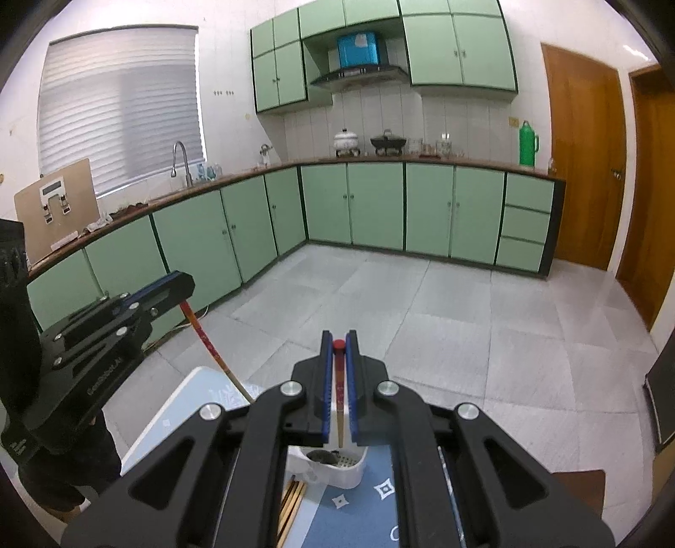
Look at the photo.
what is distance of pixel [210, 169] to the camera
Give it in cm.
The camera is 184.6 cm from pixel [210, 169].
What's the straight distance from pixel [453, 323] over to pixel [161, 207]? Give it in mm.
Around 1722 mm.
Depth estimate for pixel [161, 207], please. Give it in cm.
The depth is 114.7 cm.
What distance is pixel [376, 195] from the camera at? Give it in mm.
Around 1916 mm.
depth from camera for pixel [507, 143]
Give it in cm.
Maybe 162.0 cm.
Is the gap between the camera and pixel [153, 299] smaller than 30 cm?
yep
